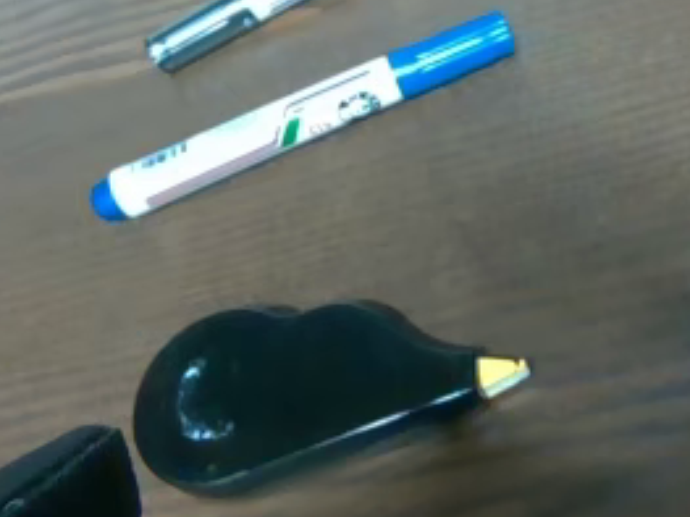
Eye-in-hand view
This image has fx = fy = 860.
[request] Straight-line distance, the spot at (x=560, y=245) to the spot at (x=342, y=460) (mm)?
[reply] About 77 mm apart.
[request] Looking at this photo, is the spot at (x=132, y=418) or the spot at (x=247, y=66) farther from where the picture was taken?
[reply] The spot at (x=247, y=66) lies farther out.
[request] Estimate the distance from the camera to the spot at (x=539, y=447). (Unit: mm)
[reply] Roughly 199 mm.
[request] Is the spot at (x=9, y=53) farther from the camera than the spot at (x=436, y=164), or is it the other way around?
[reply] Looks like the spot at (x=9, y=53).
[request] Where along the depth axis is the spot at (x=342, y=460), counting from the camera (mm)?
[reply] Its depth is about 218 mm.
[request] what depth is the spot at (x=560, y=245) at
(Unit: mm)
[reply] Depth: 221 mm.
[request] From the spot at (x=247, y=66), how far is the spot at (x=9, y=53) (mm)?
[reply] About 114 mm apart.
